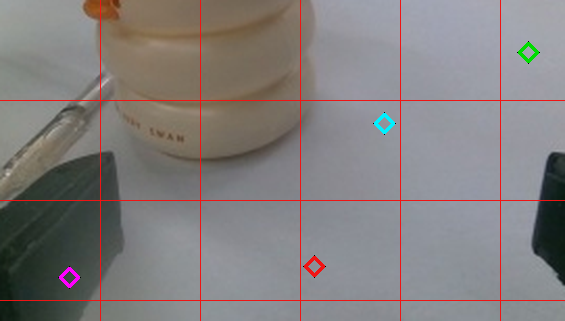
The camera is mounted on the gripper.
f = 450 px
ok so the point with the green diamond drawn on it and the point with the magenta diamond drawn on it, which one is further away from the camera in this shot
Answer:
point with the green diamond drawn on it
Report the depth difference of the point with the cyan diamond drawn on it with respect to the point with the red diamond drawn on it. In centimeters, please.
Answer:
6.2
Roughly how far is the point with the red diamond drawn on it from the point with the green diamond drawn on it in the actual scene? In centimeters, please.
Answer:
20.7
